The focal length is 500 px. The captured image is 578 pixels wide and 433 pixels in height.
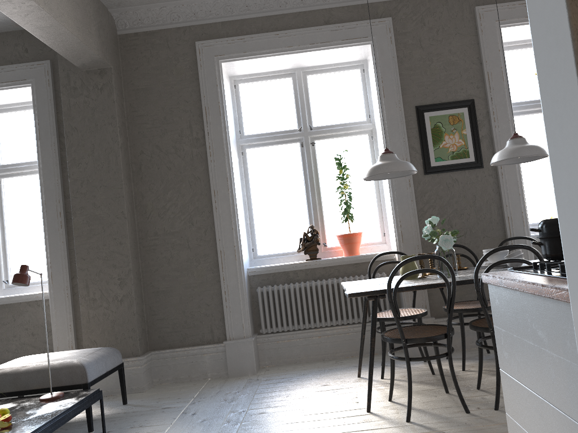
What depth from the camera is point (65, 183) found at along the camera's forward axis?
14.6 feet

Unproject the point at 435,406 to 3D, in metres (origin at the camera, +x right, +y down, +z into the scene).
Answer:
(0.74, 1.13, 2.98)

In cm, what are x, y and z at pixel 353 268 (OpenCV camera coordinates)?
(39, 48, 457)

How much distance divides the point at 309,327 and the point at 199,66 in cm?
255

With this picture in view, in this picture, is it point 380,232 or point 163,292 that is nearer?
point 163,292

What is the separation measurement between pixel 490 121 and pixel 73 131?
3621 mm

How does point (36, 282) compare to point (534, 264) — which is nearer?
point (534, 264)

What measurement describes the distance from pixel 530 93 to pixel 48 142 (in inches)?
289

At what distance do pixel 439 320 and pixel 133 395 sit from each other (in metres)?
2.61

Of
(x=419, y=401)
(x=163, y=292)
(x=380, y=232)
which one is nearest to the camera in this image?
(x=419, y=401)

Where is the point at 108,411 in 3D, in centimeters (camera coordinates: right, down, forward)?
(-149, 144, 368)

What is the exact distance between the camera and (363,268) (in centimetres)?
457

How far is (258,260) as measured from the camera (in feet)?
15.6

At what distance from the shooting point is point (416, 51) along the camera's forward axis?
14.6 feet

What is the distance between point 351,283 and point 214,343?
1441mm

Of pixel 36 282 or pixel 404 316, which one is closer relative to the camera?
pixel 404 316

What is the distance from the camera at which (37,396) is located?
318 cm

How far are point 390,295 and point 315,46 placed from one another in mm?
2584

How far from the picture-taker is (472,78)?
174 inches

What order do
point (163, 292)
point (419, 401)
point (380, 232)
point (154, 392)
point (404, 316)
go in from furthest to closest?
point (380, 232) → point (163, 292) → point (154, 392) → point (404, 316) → point (419, 401)

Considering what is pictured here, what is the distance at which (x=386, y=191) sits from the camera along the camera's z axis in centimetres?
454

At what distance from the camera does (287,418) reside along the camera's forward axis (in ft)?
10.1

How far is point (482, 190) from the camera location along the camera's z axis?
4.37 m
